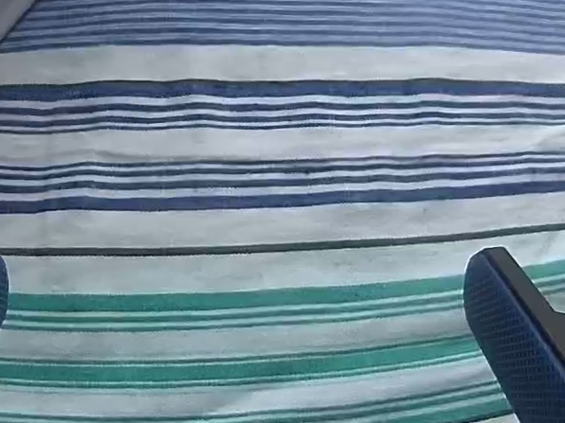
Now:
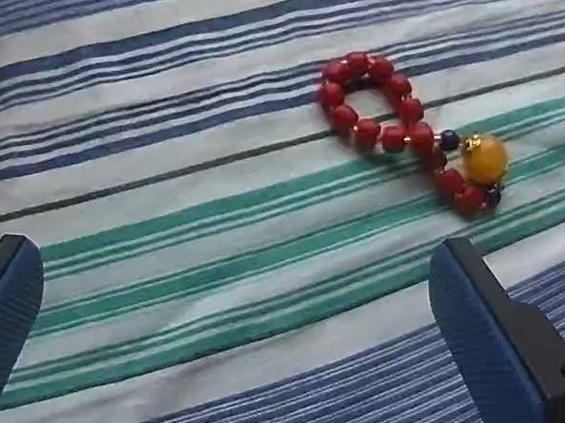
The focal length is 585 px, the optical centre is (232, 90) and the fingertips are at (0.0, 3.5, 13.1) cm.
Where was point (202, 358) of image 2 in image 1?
out of view
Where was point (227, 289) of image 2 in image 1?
[291, 386]
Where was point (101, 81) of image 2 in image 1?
[207, 124]
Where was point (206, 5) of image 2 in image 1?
[337, 63]
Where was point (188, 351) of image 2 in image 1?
out of view
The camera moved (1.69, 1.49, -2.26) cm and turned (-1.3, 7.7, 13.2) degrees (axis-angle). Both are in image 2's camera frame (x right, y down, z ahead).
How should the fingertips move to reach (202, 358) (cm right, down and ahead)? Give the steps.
In image 1: out of view, so can't triangulate
Depth by eye: about 16.9 cm
Right of the camera: about -0.9 cm
Down from the camera: about 8.4 cm
Offset = (right, down, depth) - fingertips = (-0.9, 8.4, 16.9) - (0.0, 3.5, 13.1) = (-0.9, 4.9, 3.8) cm
Between the fingers? no
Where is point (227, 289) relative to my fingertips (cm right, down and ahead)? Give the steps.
In image 1: (291, 386)
Lens distortion: too large to triangulate
Depth by eye: about 18.2 cm
Right of the camera: about -0.1 cm
Down from the camera: about 6.5 cm
Offset = (right, down, depth) - fingertips = (-0.1, 6.5, 18.2) - (0.0, 3.5, 13.1) = (-0.1, 3.0, 5.1) cm
Between the fingers? no
